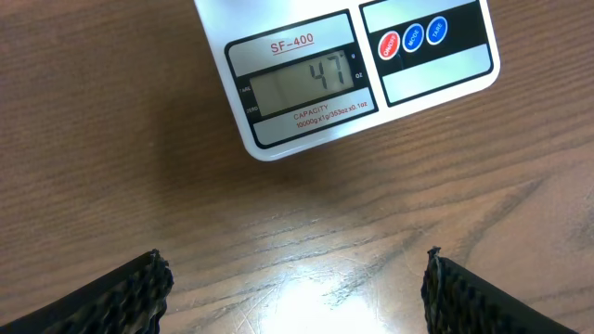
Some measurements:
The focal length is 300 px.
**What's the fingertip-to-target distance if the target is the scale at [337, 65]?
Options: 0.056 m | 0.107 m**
0.107 m

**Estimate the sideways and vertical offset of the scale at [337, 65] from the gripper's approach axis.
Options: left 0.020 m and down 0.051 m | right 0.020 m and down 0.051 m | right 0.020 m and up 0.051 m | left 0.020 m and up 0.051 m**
right 0.020 m and up 0.051 m

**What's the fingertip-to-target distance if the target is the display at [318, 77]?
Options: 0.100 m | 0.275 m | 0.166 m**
0.100 m

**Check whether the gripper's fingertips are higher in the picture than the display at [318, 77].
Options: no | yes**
no

